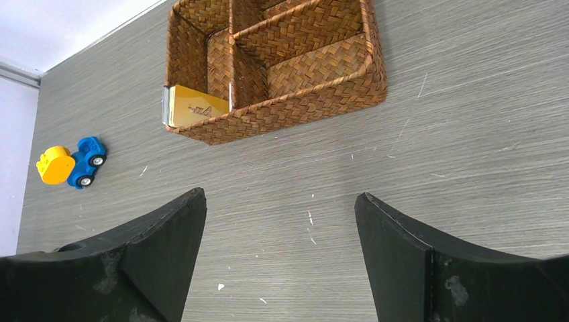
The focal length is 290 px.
<question>What's the spatial distance between the spot at pixel <72, 143> and the wicker basket @ <315, 74>?</question>
<answer>22.1 inches</answer>
<question>What's the spatial distance between the spot at pixel <72, 17> and the spot at pixel <508, 134>?</question>
<answer>30.8 inches</answer>
<question>What's the spatial distance between the spot at pixel <435, 93> and the spot at pixel <486, 65>?</question>
<answer>2.0 inches</answer>
<question>What's the spatial distance between the spot at pixel <257, 241> and the spot at pixel <15, 116>?</question>
<answer>31.1 inches</answer>
<question>From where the camera sits, does the spot at pixel <15, 116> lie nearer than the wicker basket @ <315, 74>? Answer yes or no.</question>
<answer>No</answer>
<question>Please tell me the depth of the spot at pixel <72, 143> as seen from the camera.</question>
<answer>24.2 inches</answer>
